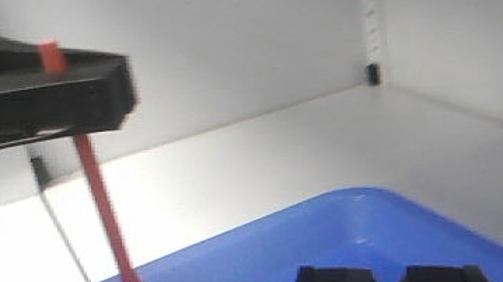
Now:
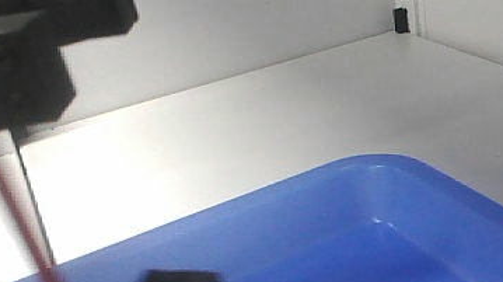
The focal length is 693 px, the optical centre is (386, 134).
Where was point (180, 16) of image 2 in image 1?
[183, 74]
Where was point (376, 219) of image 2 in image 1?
[360, 240]
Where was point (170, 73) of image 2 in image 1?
[173, 124]
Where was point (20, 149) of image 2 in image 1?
[44, 192]
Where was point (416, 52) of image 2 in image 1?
[387, 102]
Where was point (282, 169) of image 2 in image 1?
[278, 202]
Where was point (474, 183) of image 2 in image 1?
[438, 209]
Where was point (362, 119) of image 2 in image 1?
[343, 160]
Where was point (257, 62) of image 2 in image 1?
[248, 112]
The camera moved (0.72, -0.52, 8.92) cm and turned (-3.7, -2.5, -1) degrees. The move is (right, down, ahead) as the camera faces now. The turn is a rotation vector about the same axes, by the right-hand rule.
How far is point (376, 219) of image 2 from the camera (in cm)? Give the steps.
Match in image 1: (360, 240)
Lens distortion: small
Corrected for the turn = (360, 240) rotated by (3.7, 2.5, 1) degrees = (389, 194)
Shift in y = 194 - 219 = -25 px
Pixels from centre = 194 - 134 = 60 px
Depth = (focal length * move down - pixels from centre * move ahead) / shift = (693 * (-0.52) - 60 * 8.92) / (-25) = (-360.36 - 535.2) / (-25) = -895.56 / (-25) = 35.8 cm
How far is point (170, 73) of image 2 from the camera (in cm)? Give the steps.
Match in image 1: (173, 124)
Lens distortion: small
Corrected for the turn = (173, 124) rotated by (3.7, 2.5, 1) degrees = (206, 76)
Shift in x = 206 - 170 = 36 px
Pixels from centre = 206 - 386 = -180 px
Depth = (focal length * move right - pixels from centre * move ahead) / shift = (693 * 0.72 - (-180) * 8.92) / 36 = (498.96 - (-1605.6)) / 36 = 2104.56 / 36 = 58.5 cm
